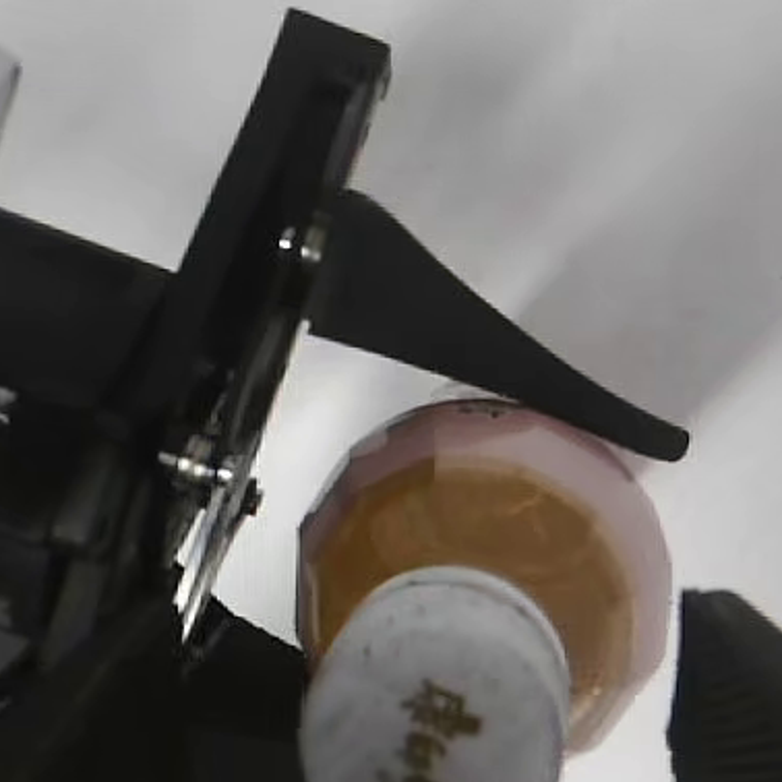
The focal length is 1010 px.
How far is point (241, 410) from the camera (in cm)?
16.8
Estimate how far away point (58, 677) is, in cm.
9.6
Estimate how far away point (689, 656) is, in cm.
11.1
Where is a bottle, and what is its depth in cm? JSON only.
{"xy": [470, 578], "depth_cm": 12.3}
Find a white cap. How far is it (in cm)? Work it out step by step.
Location: (439, 698)
Edge pixels: (306, 699), (563, 742)
Apparent size = sqrt((563 - 306)**2 + (742 - 699)**2) = 261 px
Physical size ~ 2.9 cm
Distance from the camera = focal length * physical size / apparent size = 1010 * 2.9 / 261 = 11.2 cm
